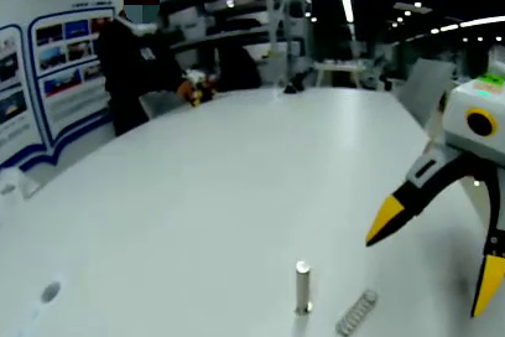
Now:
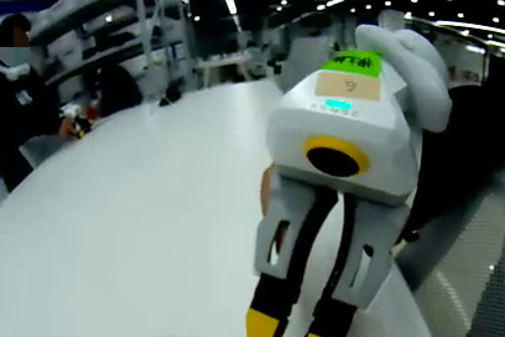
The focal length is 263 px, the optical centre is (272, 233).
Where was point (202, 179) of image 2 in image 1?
[340, 158]
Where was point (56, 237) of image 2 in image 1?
[187, 172]
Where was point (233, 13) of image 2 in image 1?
[349, 21]
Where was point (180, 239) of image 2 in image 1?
[325, 197]
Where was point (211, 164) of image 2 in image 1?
[346, 149]
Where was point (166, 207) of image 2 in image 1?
[309, 171]
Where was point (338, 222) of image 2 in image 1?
[456, 216]
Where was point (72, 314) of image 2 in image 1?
[208, 232]
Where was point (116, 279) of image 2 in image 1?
[262, 213]
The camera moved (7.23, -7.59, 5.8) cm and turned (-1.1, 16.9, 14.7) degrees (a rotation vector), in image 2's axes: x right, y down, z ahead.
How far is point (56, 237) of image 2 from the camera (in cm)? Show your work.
Same point in image 1: (187, 172)
Lens distortion: too large to triangulate
Depth ≈ 38.0 cm
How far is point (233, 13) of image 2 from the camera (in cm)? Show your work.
Same point in image 1: (349, 21)
Lens distortion: too large to triangulate
Depth ≈ 407.8 cm
